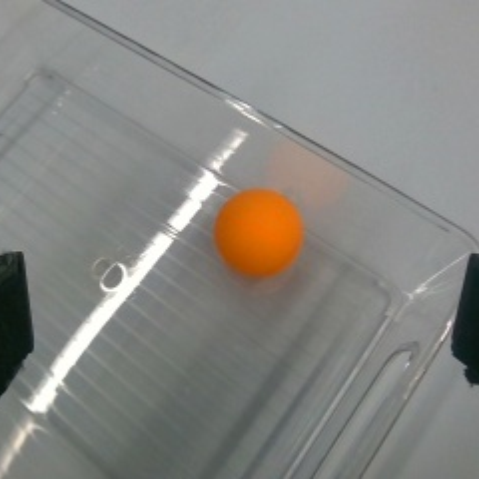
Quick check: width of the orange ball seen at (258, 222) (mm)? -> 39 mm wide.
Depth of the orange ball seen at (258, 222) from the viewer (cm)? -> Approximately 18.7 cm.
